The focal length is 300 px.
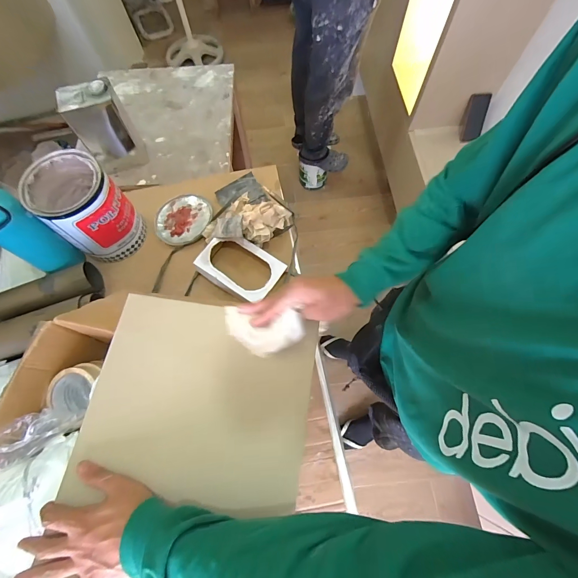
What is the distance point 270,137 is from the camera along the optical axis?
1.938 m

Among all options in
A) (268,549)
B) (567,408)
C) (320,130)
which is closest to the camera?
(567,408)

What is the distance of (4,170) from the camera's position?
1.844 metres

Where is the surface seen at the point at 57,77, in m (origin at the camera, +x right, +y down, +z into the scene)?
(-1.250, -1.143, 1.645)

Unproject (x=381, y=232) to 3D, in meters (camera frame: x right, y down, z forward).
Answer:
(0.484, -0.298, 1.592)

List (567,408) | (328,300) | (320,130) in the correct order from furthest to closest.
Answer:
1. (320,130)
2. (328,300)
3. (567,408)

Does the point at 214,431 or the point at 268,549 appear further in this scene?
the point at 214,431

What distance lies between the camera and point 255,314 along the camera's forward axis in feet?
1.472

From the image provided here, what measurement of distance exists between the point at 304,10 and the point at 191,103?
509 mm

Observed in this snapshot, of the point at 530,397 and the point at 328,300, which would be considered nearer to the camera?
the point at 530,397

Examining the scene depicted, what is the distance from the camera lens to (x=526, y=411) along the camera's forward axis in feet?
0.755

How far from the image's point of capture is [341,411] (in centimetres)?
133.4

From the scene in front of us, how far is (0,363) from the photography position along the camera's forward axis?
2.118 ft

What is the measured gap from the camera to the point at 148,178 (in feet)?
3.467

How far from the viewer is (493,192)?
1.083 ft

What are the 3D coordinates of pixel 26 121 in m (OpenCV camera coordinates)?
(-1.661, -1.062, 1.927)

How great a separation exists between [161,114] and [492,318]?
51.65 inches

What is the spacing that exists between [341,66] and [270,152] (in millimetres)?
892

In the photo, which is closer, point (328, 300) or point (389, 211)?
point (328, 300)

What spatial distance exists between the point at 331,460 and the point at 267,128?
74.51 inches

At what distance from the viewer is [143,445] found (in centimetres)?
42.1

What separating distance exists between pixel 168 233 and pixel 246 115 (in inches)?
57.96

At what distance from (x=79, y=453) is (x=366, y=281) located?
448 mm
